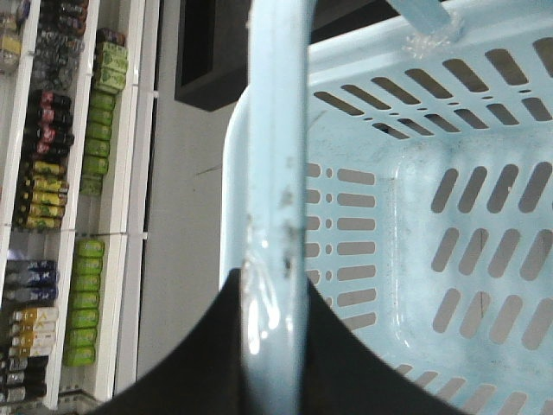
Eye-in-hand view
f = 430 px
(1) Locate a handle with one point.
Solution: x=276, y=130
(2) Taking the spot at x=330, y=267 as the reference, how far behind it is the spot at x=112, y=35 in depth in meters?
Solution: About 2.27 metres
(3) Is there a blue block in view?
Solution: No
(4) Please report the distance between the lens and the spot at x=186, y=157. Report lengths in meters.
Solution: About 2.25 metres
